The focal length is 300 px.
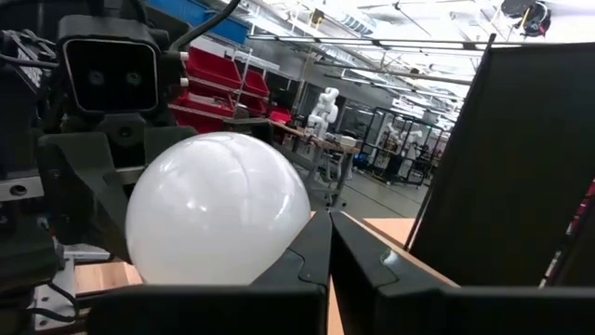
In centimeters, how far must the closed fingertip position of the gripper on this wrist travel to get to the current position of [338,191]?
367.5

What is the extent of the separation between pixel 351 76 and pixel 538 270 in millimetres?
5364

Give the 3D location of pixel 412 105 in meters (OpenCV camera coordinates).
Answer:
(2.219, -1.239, 5.871)

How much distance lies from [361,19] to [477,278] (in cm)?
443.6

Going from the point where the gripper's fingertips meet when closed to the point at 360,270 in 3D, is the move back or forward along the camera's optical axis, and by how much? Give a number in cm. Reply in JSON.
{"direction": "back", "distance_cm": 4.3}

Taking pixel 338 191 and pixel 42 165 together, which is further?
pixel 338 191

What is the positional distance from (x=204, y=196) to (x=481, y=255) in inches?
47.42

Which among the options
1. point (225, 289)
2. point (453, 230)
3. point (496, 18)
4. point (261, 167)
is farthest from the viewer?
point (496, 18)

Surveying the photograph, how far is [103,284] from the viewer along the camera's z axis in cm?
58.0

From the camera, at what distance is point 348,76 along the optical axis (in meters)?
5.826

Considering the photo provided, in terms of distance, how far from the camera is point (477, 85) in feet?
3.873

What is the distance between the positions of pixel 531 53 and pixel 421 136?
5.124m

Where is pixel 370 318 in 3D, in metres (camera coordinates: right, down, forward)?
(0.015, 0.031, 0.061)

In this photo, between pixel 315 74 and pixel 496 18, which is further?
pixel 315 74

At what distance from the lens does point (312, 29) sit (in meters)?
4.810

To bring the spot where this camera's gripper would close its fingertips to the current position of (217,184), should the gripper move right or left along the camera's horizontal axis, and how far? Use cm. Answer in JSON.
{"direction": "left", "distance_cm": 3.7}

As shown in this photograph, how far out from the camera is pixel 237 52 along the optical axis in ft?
11.517

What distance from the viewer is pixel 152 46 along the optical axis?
180mm

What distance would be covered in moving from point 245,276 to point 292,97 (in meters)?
4.685

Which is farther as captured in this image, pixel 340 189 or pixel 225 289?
pixel 340 189

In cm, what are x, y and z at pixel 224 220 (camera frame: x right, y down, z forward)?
(-2.3, 1.5, 9.0)

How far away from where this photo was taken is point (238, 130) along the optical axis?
0.234 m

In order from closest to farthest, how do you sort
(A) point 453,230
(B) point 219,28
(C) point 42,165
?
(C) point 42,165
(A) point 453,230
(B) point 219,28

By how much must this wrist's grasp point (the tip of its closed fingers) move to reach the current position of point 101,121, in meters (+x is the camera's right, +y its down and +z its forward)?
(-0.122, -0.045, 0.059)

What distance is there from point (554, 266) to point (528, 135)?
419 mm

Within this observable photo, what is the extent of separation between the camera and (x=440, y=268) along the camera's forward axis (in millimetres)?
1151

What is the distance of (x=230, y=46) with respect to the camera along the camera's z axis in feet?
11.194
